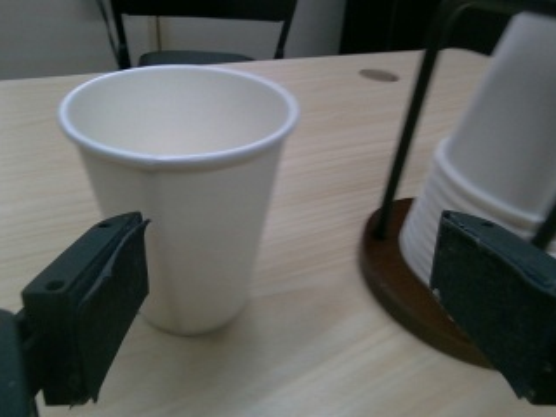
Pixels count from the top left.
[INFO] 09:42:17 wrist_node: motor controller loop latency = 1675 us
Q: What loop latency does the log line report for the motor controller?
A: 1675 us
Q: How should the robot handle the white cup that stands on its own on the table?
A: The robot should grip the cup gently by its sides, using light force so that its thin wall is not crushed.
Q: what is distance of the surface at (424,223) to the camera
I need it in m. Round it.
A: 0.17 m
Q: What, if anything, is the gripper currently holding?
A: The gripper does not appear to be holding anything.
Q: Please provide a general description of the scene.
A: A white cup stands upright on a light wood-toned table, and a stack of upside-down white cups rests in a holder with a dark brown base and black rods. Two dark gripper fingers are visible at the left and right edges of the view. A dark chair can be seen in the background beyond the table.
